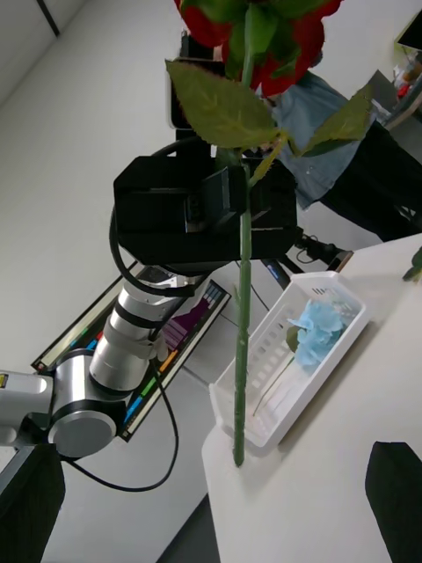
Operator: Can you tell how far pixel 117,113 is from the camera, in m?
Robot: Approximately 2.334 m.
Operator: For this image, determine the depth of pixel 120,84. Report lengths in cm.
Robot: Approximately 233.8 cm.
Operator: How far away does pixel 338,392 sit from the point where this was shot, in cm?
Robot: Approximately 60.3 cm.
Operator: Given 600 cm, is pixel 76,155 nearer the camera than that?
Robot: Yes.
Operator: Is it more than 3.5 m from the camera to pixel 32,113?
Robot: No.
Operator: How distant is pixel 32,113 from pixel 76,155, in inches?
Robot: Approximately 15.9 in.
